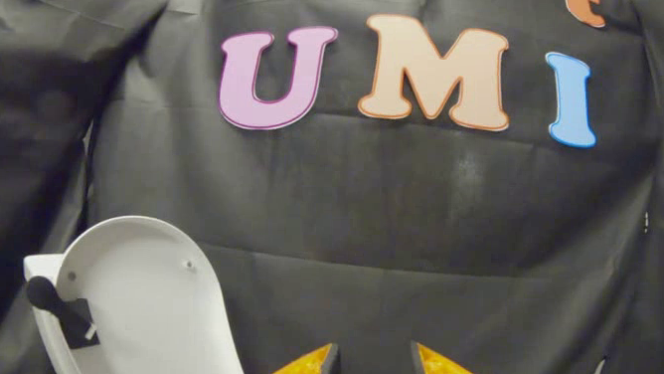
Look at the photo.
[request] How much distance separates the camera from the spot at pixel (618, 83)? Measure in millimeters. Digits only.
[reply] 656
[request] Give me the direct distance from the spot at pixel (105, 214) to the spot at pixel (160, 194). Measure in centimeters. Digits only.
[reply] 18.4
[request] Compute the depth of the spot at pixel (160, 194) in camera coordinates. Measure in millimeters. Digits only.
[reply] 738
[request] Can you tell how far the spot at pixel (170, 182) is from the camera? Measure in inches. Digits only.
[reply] 29.4
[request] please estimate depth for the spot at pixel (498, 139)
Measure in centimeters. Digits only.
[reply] 68.2
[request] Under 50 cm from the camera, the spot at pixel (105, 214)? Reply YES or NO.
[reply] NO
